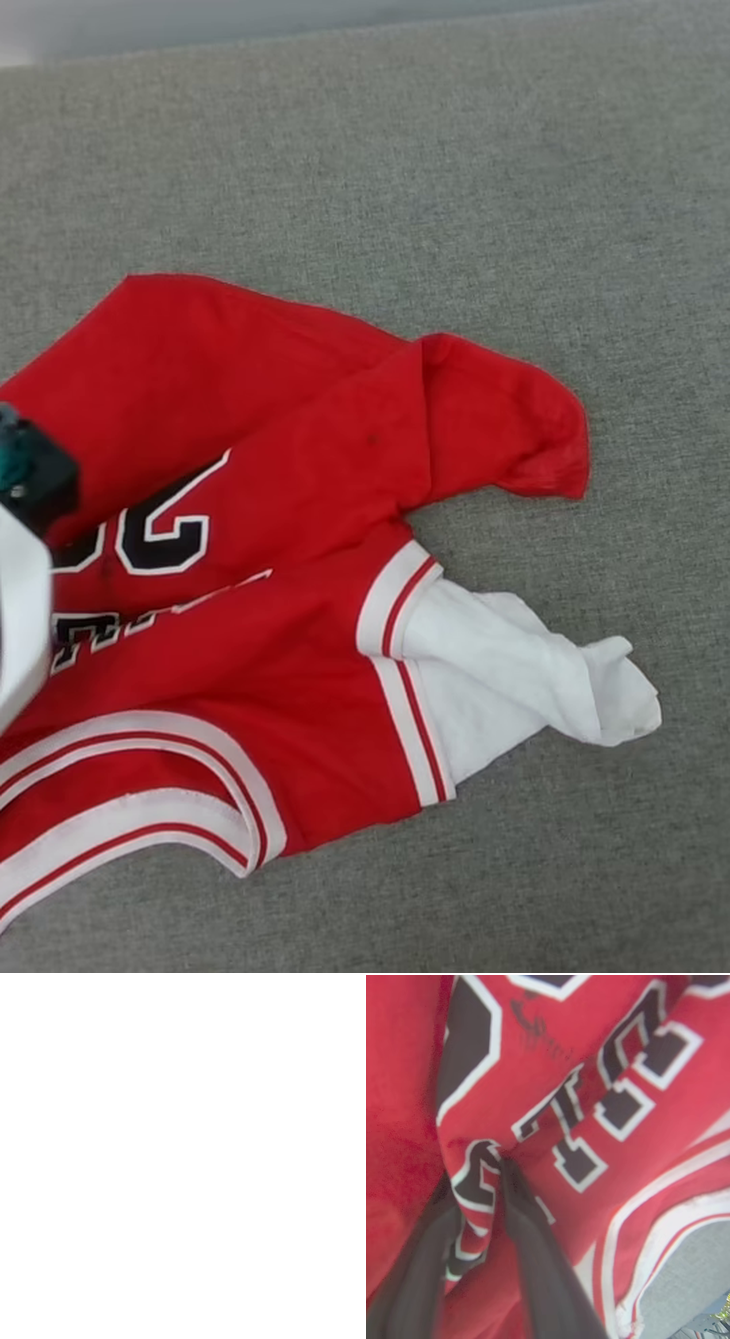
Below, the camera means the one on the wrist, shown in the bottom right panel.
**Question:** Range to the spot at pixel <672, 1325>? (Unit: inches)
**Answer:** 6.8

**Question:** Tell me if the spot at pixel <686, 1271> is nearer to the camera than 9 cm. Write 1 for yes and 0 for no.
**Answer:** 0

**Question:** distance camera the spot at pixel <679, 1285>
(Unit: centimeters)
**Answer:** 15.0

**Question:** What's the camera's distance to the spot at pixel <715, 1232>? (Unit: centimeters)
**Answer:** 13.9

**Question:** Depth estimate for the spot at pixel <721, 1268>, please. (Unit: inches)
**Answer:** 6.2

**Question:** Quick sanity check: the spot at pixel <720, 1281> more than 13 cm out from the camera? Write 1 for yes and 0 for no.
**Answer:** 1

